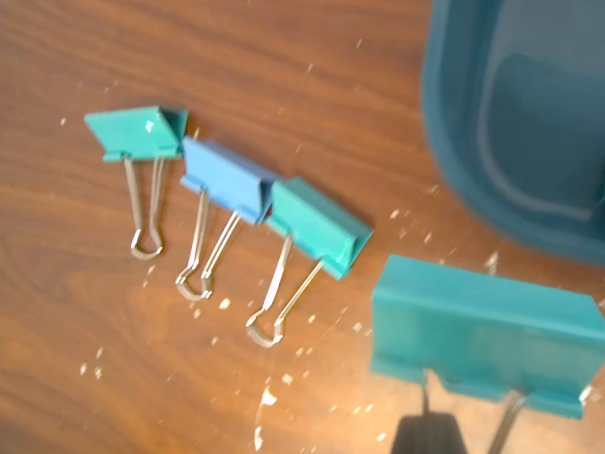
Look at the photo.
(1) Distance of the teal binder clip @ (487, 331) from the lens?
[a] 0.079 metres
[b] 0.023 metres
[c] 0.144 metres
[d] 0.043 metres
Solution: a
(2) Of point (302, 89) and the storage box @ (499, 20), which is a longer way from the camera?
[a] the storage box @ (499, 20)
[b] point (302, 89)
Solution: b
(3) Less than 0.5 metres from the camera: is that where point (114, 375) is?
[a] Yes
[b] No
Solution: a
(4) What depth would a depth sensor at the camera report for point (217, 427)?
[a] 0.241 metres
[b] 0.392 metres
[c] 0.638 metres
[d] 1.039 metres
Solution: a
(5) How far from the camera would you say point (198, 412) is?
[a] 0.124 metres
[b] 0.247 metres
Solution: b
